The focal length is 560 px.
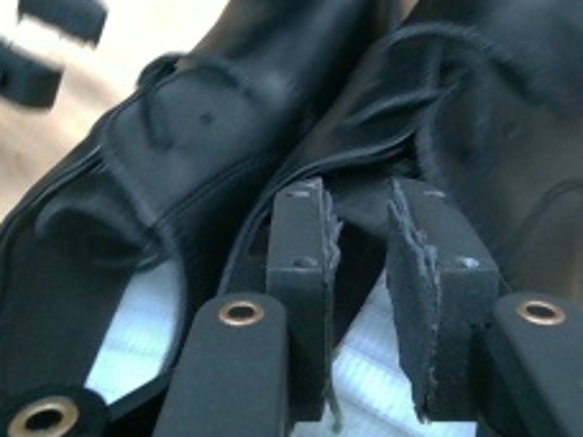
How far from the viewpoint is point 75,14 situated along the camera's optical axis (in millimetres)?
263

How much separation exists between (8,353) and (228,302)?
146mm

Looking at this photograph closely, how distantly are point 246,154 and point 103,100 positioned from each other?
0.621 feet

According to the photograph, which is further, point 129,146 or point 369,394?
point 369,394

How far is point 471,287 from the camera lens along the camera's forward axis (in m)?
0.07

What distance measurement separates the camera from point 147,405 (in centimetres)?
6.6

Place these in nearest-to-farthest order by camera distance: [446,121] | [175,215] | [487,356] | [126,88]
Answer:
[487,356], [446,121], [175,215], [126,88]

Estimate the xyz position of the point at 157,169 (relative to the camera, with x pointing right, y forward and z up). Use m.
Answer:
(-0.037, 0.154, 0.013)

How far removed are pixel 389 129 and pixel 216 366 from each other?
0.235 feet

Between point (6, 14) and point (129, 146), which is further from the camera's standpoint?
point (6, 14)

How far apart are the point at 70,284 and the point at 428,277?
0.16 metres

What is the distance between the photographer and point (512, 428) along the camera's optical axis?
66 mm

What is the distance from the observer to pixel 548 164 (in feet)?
0.42

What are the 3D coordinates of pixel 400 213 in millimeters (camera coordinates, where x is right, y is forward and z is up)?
(18, 92, 1)

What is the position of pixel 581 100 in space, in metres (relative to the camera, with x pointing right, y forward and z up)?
(0.073, 0.136, 0.030)

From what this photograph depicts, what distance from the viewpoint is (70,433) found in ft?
0.19

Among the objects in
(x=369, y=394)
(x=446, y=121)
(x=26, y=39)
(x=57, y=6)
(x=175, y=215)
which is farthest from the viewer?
(x=26, y=39)

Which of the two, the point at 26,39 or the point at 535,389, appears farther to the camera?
the point at 26,39

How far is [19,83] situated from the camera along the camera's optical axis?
8.58 inches

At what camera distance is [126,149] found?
0.513 feet

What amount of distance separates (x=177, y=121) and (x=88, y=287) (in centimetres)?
8.3

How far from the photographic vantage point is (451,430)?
7.34 inches

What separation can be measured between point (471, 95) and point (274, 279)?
71 mm
